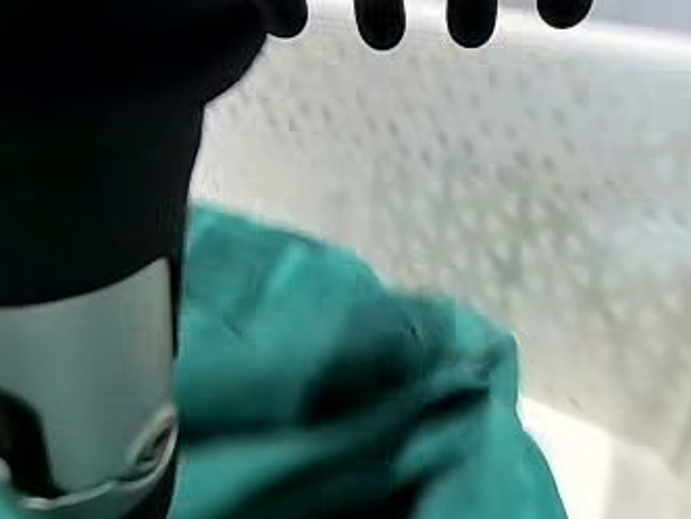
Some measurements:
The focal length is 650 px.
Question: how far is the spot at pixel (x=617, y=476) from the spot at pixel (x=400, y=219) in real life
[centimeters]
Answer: That's roughly 14.0 cm.

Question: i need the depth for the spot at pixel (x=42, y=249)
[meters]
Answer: The camera is 0.055 m from the spot at pixel (x=42, y=249).

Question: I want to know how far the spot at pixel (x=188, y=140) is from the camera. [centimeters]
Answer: Around 6.0 cm.

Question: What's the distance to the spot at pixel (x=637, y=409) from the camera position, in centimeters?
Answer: Looks like 27.2 cm.

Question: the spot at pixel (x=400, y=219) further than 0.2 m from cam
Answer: yes

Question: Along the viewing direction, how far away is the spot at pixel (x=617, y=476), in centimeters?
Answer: About 27.1 cm from the camera.

